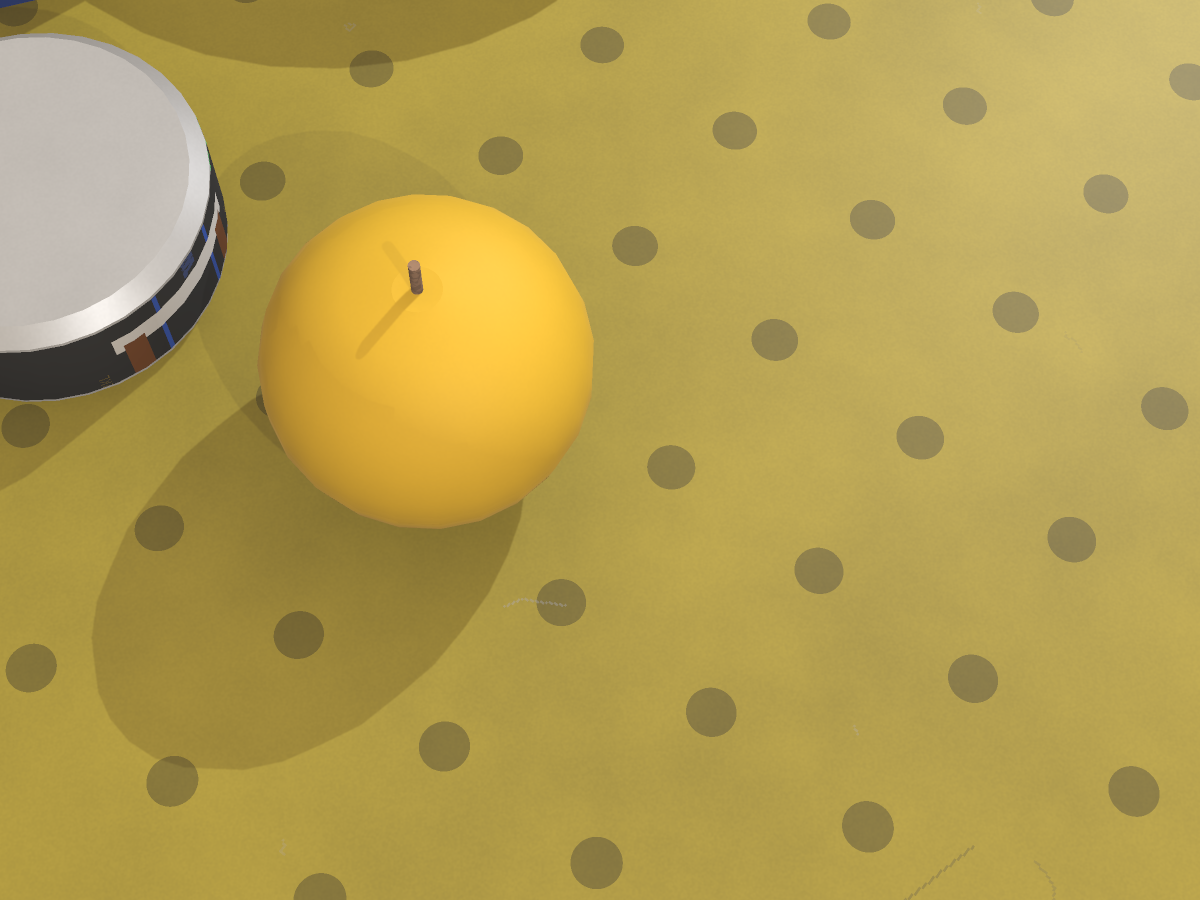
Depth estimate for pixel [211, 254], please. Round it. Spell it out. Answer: Forty-six centimetres
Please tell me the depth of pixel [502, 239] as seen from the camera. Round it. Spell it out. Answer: Forty-one centimetres
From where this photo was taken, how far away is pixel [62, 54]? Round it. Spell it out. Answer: Forty-six centimetres
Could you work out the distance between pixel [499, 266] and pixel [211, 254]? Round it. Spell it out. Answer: Nine centimetres
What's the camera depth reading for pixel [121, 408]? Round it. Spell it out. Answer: Forty-seven centimetres
